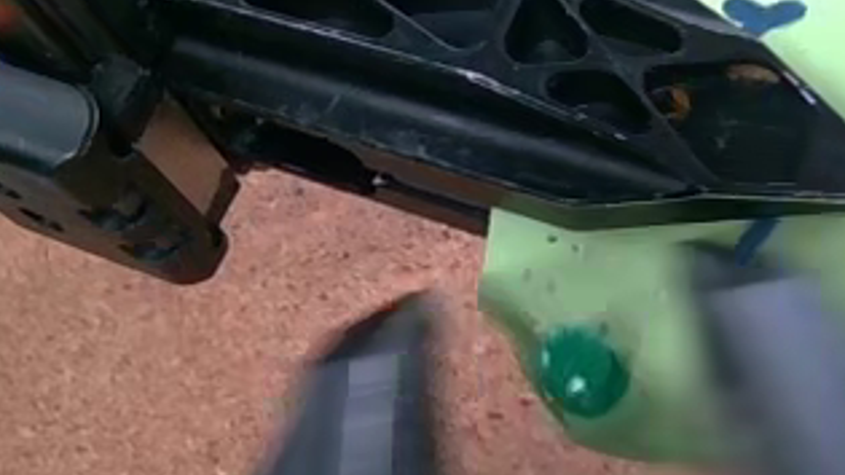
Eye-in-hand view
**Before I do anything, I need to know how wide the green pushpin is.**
About 1.0 cm.

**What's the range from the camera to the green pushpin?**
The camera is 12.0 cm from the green pushpin.

